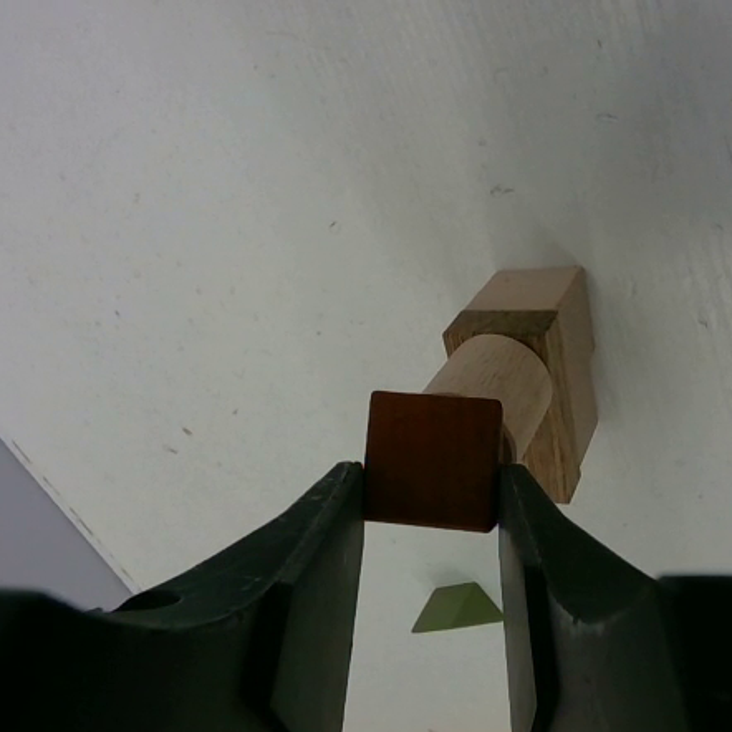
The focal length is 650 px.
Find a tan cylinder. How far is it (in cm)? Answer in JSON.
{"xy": [496, 368], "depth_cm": 16.0}
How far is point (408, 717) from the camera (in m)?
0.426
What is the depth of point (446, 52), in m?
0.177
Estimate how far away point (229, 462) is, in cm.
33.5
